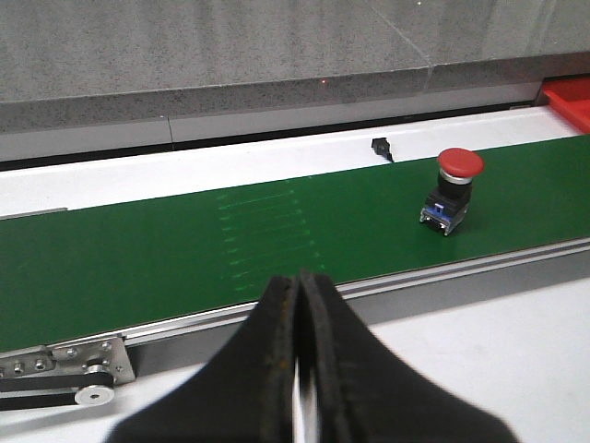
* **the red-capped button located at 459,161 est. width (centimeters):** 3.6
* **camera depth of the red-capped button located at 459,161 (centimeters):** 38.7
